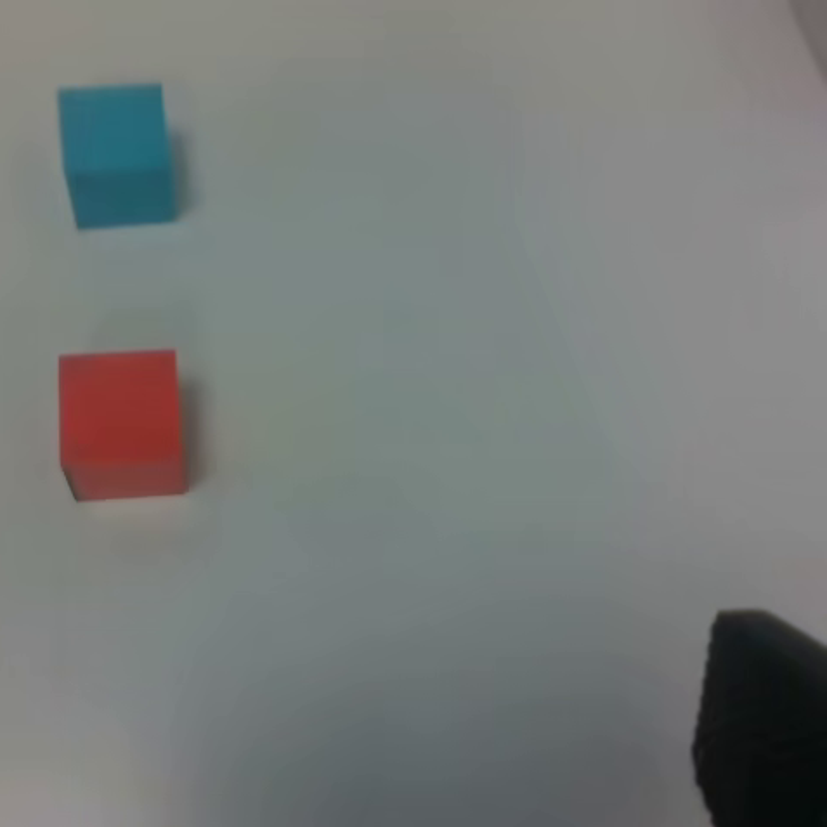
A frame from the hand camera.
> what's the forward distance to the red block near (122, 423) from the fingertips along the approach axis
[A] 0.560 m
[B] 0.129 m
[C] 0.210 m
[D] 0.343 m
C
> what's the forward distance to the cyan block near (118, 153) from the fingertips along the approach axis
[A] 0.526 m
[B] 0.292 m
B
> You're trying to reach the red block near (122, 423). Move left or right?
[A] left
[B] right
A
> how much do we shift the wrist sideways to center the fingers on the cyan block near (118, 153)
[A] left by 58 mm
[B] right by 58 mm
A
